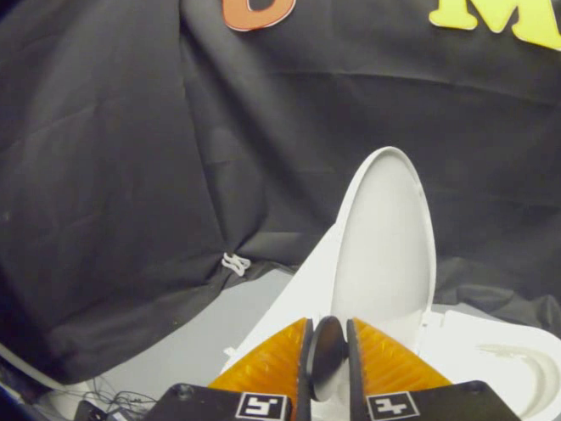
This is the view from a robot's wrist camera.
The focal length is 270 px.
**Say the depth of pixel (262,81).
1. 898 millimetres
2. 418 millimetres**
1

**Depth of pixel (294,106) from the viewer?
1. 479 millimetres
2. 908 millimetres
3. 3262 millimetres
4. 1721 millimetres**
2

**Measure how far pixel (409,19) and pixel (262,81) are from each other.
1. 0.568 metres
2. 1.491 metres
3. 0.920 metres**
1

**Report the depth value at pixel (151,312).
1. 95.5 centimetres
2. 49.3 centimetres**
1

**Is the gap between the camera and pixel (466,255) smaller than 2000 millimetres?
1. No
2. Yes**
2

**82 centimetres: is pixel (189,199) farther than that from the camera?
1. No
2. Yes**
2

